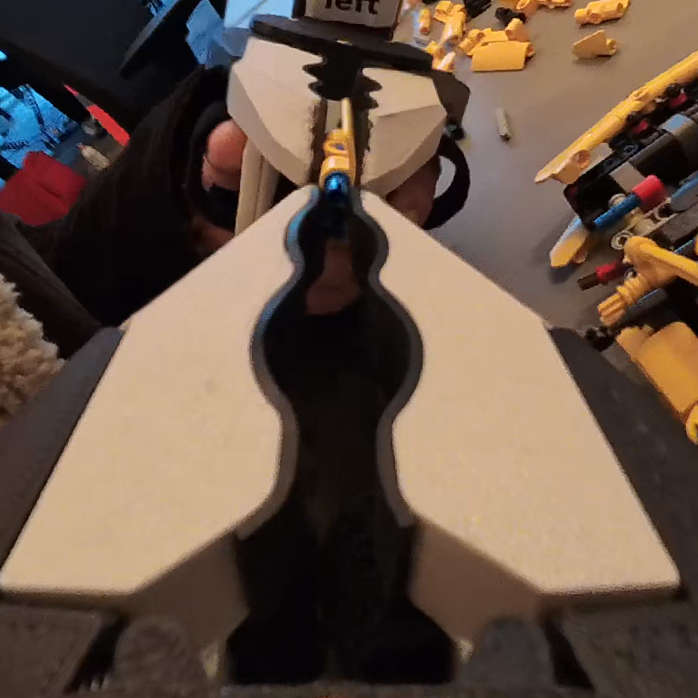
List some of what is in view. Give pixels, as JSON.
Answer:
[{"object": "blue pin", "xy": [336, 186]}]

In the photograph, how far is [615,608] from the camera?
6.6 cm

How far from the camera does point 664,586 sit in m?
0.068

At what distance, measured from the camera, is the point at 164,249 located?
325 millimetres

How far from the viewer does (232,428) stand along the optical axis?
0.082m

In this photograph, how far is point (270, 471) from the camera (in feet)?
0.254
